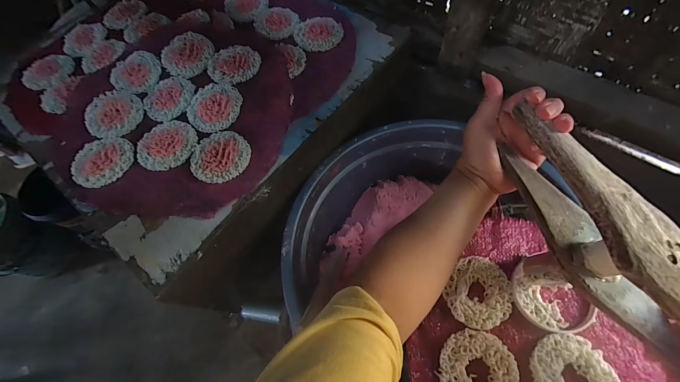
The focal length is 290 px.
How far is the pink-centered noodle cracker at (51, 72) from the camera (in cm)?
49.8
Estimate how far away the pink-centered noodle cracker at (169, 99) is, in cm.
44.6
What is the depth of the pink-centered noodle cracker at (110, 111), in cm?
43.4
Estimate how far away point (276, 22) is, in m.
0.508
